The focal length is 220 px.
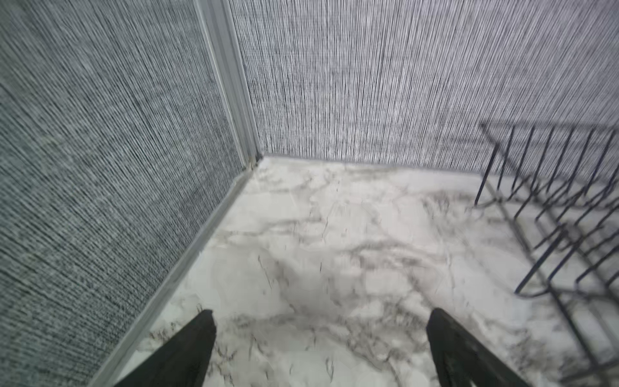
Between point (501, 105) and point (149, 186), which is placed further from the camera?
point (501, 105)

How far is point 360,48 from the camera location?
38.0cm

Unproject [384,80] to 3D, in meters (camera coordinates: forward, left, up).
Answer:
(0.401, -0.126, 0.202)

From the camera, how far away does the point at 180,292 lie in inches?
10.68

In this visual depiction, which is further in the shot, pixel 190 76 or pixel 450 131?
pixel 450 131

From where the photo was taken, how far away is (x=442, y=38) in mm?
350

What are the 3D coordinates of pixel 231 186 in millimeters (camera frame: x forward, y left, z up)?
(490, 192, 22)

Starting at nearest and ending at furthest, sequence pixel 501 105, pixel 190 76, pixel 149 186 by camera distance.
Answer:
pixel 149 186, pixel 190 76, pixel 501 105

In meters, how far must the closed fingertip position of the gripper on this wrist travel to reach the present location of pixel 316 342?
0.17

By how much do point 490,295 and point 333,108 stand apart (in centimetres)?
38.1

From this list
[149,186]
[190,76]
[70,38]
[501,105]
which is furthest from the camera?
[501,105]

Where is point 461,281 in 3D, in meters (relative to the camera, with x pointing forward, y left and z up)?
(0.273, -0.183, -0.099)

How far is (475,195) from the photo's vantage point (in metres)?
0.38

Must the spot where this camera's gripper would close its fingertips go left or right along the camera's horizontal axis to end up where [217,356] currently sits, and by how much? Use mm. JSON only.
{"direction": "left", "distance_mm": 103}

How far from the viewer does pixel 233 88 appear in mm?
443

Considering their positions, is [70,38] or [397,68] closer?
[70,38]

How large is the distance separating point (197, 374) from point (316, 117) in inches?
17.54

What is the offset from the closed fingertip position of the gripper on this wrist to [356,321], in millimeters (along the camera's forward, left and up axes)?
(148, -44, -81)

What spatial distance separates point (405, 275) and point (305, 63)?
383 mm

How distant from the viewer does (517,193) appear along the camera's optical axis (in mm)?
376

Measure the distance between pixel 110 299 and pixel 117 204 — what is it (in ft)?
0.36

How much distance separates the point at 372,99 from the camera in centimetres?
42.3

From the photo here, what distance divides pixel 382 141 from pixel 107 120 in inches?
17.40

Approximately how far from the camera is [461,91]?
386mm

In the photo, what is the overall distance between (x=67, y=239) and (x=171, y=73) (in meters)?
0.24

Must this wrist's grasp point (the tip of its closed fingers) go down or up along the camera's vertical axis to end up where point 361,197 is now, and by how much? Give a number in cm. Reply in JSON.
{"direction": "up", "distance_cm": 5.0}

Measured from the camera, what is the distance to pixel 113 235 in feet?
0.88
